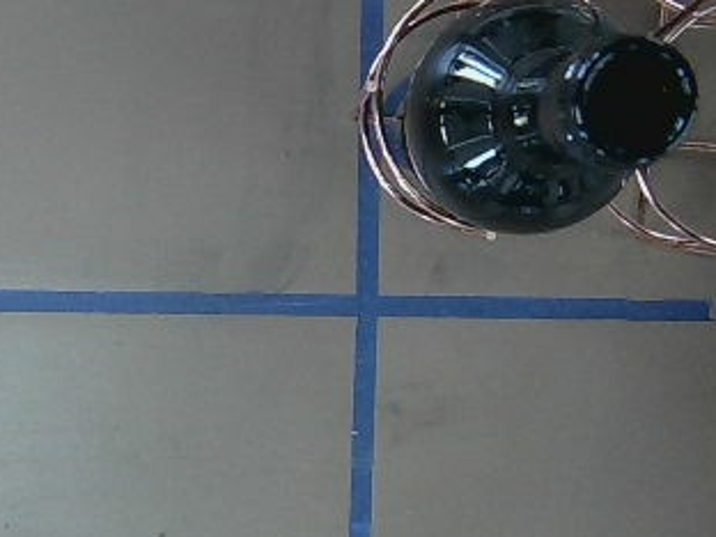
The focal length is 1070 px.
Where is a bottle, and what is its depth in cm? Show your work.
Position in the image: (526, 125)
Endpoints: (486, 228), (596, 9)
Apparent span = √((596 - 486)² + (228 - 9)²) = 245 px
Physical span ≈ 7.0 cm
Depth = focal length × physical span / apparent span = 1070 × 7.0 / 245 = 30.6 cm
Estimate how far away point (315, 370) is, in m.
0.491
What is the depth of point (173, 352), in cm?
49.2
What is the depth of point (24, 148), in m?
0.483
